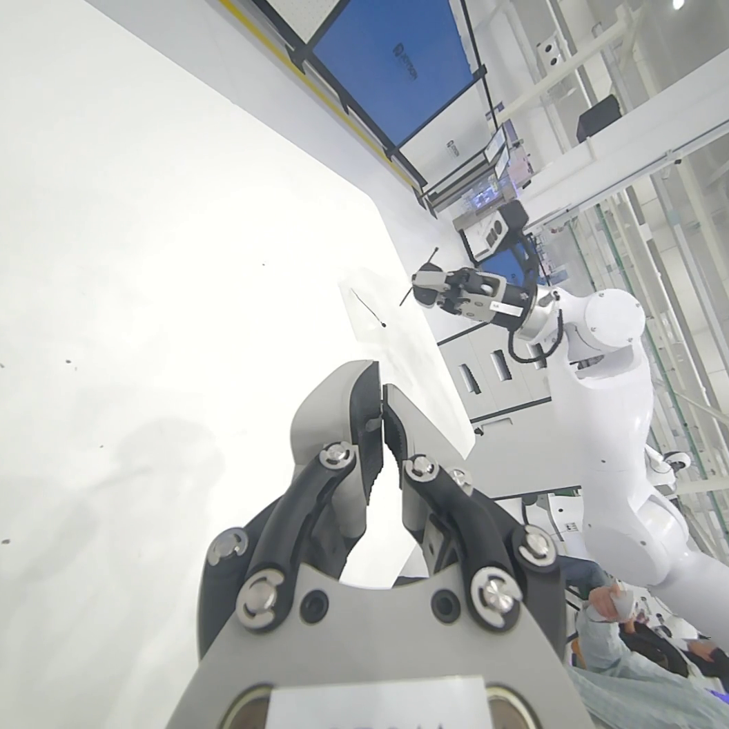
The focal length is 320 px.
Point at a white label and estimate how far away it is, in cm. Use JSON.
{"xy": [454, 702], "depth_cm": 4.7}
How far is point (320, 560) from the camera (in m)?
0.082
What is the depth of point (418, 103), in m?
2.504
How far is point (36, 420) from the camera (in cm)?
15.7
